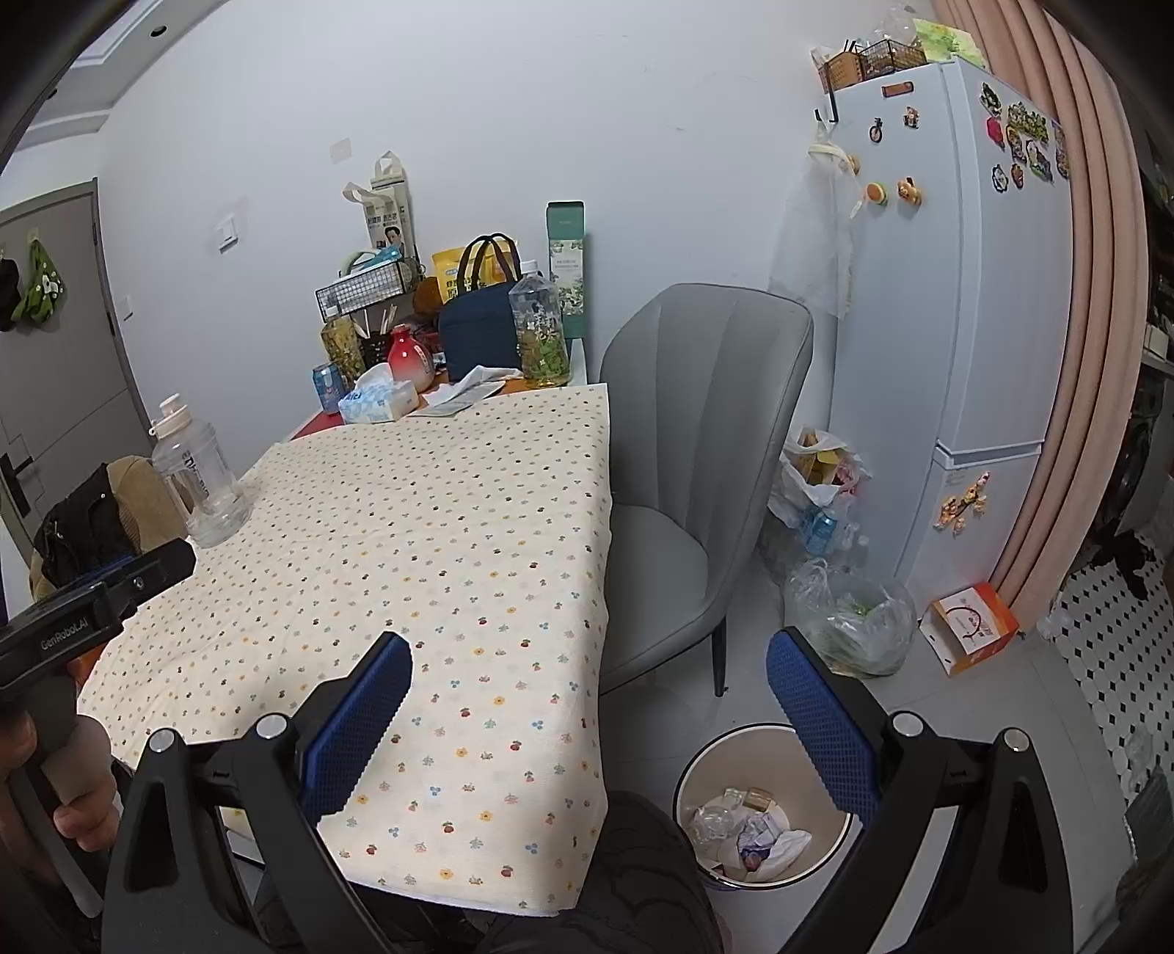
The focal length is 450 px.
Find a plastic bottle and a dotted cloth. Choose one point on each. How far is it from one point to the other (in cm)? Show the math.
Plastic bottle: pixel (536, 296), depth ≈ 71.1 cm
Dotted cloth: pixel (462, 534), depth ≈ 46.3 cm
Offset across the image ≈ 38.9 cm
Depth offset = 71.1 - 46.3 = 24.8 cm
Straight-line distance = √(offset across the image² + depth offset²) = √(38.9² + 24.8²) = 46.1 cm
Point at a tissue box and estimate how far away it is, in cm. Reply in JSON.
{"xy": [381, 398], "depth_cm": 73.9}
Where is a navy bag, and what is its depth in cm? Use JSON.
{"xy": [475, 326], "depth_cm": 81.3}
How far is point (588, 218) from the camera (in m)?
0.982
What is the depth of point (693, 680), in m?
1.070
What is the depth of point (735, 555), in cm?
65.5
